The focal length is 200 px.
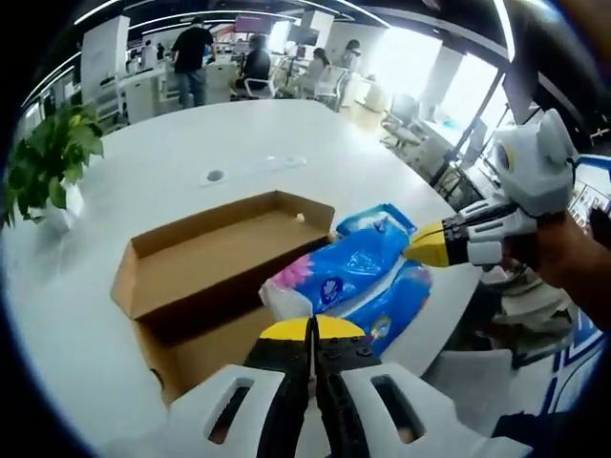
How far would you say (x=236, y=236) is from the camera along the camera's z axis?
311 mm

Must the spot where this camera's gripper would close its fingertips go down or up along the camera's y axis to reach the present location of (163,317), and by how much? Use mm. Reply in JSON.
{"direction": "down", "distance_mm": 59}

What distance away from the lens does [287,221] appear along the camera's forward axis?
341 mm

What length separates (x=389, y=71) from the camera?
11.197 ft

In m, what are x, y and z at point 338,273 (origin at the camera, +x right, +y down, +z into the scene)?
(0.017, 0.032, 0.135)

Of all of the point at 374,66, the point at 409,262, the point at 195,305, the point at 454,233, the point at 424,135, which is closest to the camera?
the point at 454,233

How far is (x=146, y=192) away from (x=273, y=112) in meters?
0.637

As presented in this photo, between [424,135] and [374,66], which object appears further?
[374,66]

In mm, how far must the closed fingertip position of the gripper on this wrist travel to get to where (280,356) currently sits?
56

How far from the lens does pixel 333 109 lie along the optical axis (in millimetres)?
3153

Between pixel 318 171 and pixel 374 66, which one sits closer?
pixel 318 171

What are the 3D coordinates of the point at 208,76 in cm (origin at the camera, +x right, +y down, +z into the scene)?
(-141.1, -203.2, 187.1)

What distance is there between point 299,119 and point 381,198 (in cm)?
50.8

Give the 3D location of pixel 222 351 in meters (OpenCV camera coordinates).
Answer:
(-0.127, 0.175, 0.223)

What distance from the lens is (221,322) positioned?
24.9 cm

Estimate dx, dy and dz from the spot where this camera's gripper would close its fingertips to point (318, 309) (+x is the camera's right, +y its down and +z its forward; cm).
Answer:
(0.6, 0.1, -0.6)

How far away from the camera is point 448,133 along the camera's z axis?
73.60 inches

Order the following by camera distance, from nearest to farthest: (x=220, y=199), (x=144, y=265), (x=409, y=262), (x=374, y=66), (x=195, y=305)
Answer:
1. (x=409, y=262)
2. (x=195, y=305)
3. (x=144, y=265)
4. (x=220, y=199)
5. (x=374, y=66)

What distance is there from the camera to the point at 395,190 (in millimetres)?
582

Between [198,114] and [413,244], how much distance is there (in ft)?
2.989

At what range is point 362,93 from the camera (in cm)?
387.8

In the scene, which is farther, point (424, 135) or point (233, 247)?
point (424, 135)

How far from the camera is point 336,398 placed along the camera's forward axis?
0.155ft

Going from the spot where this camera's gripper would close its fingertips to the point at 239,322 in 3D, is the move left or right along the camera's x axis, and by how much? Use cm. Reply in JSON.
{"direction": "left", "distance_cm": 10.6}

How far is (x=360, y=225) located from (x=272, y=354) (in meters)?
0.344

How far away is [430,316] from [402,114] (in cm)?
276.2

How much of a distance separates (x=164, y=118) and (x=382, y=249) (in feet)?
3.139
